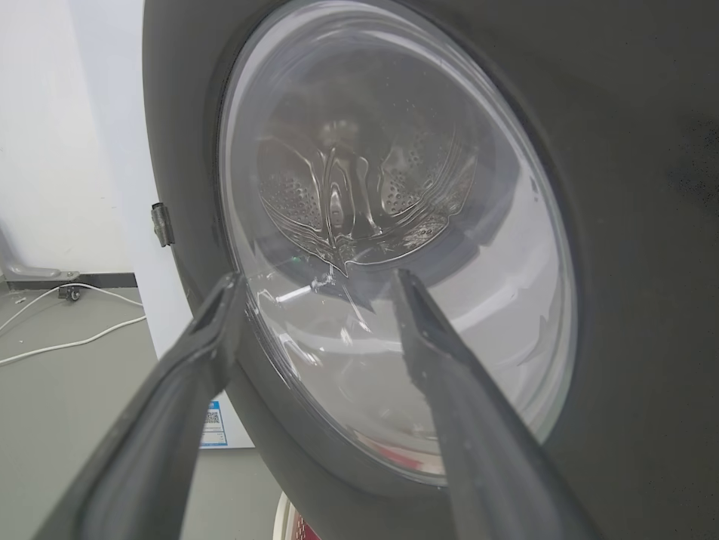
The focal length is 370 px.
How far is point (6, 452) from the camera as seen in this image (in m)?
0.615

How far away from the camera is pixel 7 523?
1.688 feet

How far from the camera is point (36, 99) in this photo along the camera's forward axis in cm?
81.8

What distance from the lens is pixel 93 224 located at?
988mm

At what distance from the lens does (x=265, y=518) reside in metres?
0.550

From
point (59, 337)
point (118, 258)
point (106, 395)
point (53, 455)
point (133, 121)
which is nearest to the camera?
point (133, 121)

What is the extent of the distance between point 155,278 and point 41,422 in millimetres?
526

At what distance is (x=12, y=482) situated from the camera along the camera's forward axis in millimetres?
568

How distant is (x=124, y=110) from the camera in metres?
0.355

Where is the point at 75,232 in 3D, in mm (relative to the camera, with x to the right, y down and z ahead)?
(-822, -106, 994)

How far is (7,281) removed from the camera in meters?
1.010

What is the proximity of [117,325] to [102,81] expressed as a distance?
0.798 meters

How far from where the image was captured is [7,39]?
74.8cm

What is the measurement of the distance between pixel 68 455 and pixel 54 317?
0.509 metres

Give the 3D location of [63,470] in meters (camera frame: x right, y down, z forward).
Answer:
(-0.515, 0.353, 0.596)

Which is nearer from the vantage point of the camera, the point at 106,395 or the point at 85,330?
the point at 106,395

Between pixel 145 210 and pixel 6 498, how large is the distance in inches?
22.80

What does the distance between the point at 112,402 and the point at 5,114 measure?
77.5 cm

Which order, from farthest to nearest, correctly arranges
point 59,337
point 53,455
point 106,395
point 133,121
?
point 59,337
point 106,395
point 53,455
point 133,121

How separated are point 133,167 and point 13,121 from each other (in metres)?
0.820

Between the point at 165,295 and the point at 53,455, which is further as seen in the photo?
the point at 53,455

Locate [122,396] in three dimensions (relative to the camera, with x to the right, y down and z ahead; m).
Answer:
(-0.498, 0.269, 0.741)

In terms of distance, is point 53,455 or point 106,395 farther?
point 106,395
